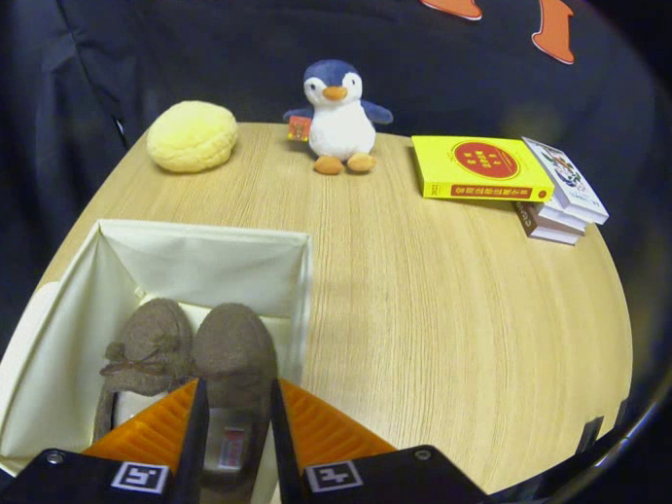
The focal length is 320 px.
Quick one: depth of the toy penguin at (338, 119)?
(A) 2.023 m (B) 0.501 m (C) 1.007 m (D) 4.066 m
B
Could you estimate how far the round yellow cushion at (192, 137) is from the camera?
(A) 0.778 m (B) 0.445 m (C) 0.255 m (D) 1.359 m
B
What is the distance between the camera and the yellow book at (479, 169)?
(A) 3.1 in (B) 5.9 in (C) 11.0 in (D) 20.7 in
D
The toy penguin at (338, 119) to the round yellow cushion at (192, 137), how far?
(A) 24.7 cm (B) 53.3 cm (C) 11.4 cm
A
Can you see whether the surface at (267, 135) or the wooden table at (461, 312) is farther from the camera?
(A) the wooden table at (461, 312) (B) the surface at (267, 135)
B
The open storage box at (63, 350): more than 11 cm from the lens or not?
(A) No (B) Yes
B
